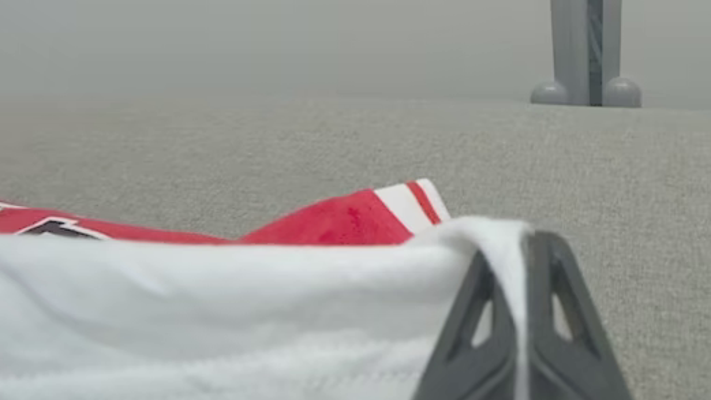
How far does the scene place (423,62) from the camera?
0.699 meters

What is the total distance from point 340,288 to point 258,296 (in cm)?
1.4

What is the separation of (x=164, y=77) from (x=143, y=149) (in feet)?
1.522

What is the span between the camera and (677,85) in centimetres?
61.1

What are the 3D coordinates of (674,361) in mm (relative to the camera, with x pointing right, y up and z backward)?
(100, -51, -198)

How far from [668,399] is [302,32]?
2.023ft

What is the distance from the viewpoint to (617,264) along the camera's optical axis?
0.241 metres

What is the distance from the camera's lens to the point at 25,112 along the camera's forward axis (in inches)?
20.02

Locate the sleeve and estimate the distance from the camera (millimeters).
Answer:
[131, 354], 122 millimeters

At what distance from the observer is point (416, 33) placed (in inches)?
26.95

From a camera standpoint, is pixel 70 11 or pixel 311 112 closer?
pixel 311 112

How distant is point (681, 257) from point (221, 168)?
23.2cm

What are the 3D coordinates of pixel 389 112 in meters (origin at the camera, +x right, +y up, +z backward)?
(0.020, 0.051, -0.394)

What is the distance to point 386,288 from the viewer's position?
113 millimetres

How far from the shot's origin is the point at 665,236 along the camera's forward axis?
0.817ft

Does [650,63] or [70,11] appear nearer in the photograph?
[650,63]

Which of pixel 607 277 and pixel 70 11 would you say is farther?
pixel 70 11

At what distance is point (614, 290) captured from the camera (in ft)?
0.753
